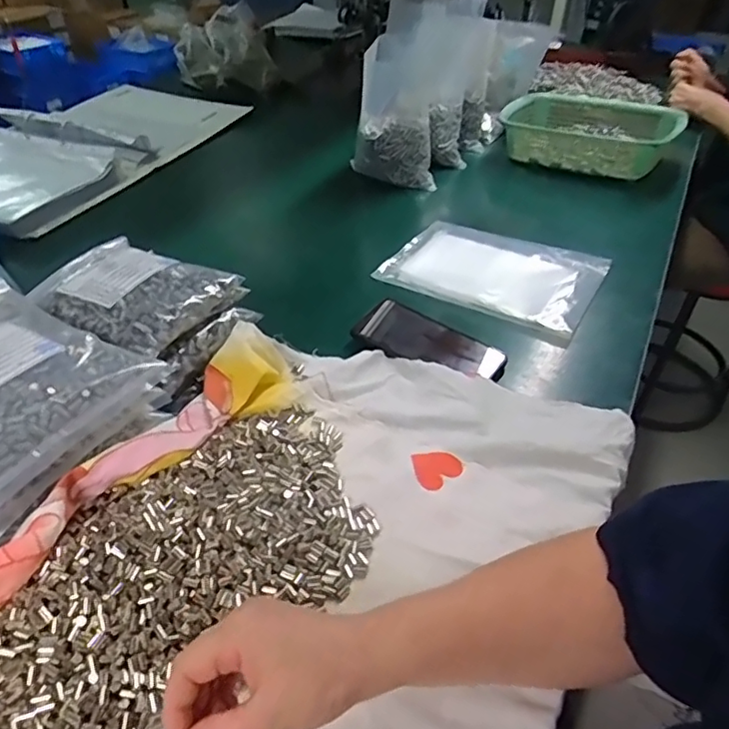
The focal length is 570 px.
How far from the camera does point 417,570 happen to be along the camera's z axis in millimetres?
433

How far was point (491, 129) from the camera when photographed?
3.684 ft

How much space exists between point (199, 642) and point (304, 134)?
1.225m

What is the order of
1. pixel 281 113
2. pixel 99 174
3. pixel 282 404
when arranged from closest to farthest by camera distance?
pixel 282 404 → pixel 99 174 → pixel 281 113

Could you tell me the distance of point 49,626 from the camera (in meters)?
0.371

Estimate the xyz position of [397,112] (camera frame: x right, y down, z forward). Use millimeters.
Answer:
(56, -421, 953)

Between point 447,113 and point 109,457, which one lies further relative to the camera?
point 447,113

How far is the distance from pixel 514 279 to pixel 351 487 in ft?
1.259

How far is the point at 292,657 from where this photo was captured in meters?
0.295

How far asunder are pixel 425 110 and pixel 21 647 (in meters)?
0.927

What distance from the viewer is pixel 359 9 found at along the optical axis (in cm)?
150.6

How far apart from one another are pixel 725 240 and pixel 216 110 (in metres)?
1.104

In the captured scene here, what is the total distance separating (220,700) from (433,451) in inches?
10.46

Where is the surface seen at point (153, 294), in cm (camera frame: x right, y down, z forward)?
(-20.2, -6.7, 54.3)

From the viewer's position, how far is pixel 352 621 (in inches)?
12.57

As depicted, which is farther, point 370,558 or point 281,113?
point 281,113

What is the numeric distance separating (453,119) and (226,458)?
0.771 m

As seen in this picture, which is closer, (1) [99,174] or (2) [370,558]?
(2) [370,558]

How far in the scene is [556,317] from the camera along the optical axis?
658mm

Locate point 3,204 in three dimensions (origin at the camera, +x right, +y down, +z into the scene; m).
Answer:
(-0.540, -0.240, 0.845)

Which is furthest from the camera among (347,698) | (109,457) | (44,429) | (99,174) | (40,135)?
(40,135)

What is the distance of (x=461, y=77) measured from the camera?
113.9 cm

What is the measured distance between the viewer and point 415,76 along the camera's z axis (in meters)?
1.203
